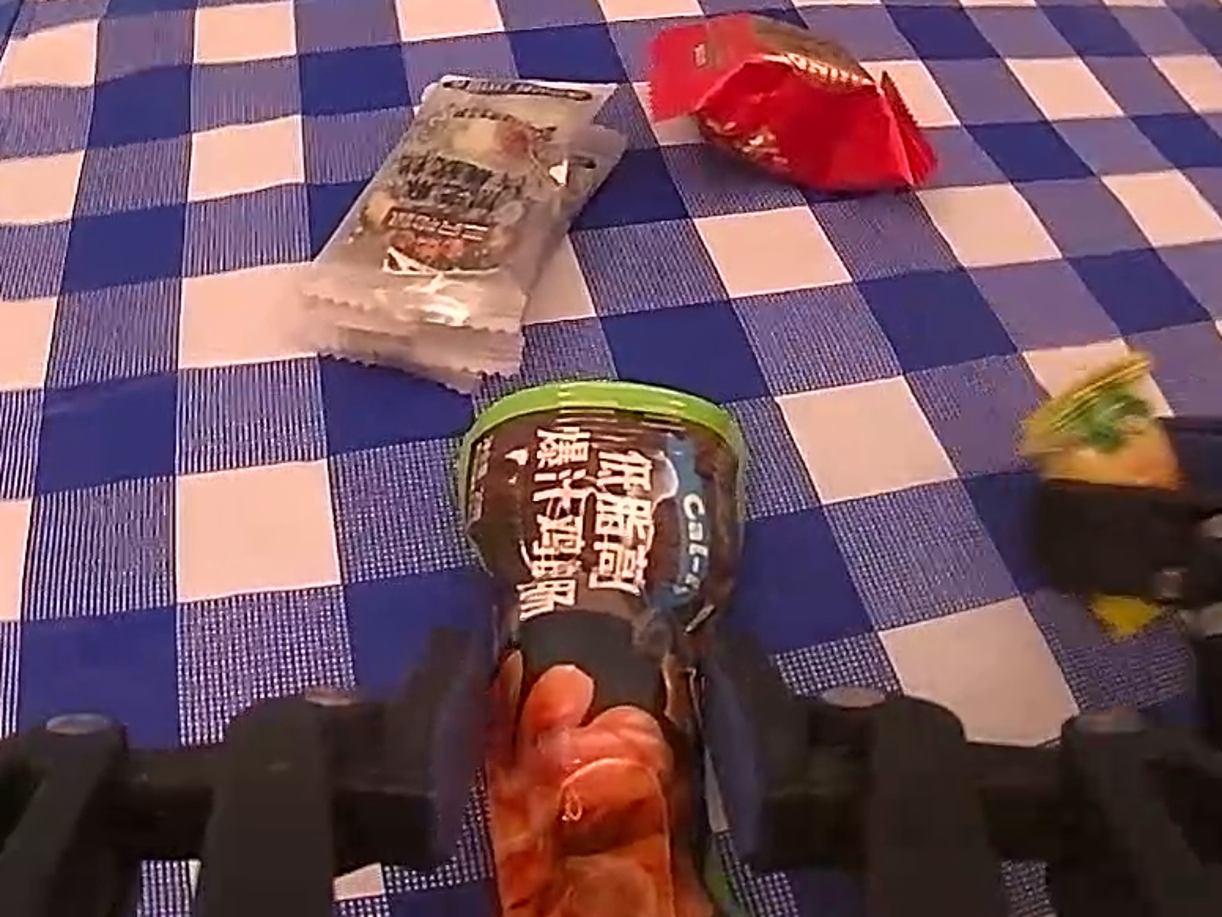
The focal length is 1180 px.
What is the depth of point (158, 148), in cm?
26.9
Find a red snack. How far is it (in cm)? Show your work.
Location: (769, 90)
Edges: (765, 167), (822, 38)
Apparent size = sqrt((822 - 765)**2 + (167 - 38)**2) = 141 px
Real size ~ 3.3 cm
Distance = focal length * real size / apparent size = 1180 * 3.3 / 141 = 27.6 cm
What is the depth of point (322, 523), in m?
0.197
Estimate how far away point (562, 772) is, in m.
0.129
